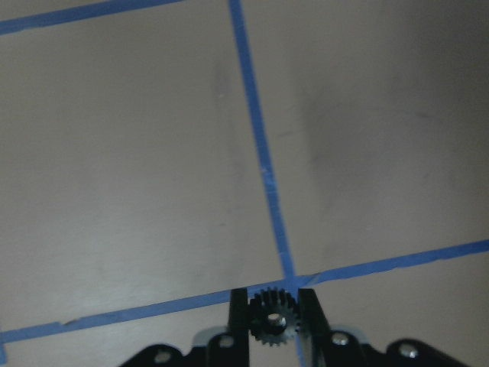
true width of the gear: 0.018 metres.
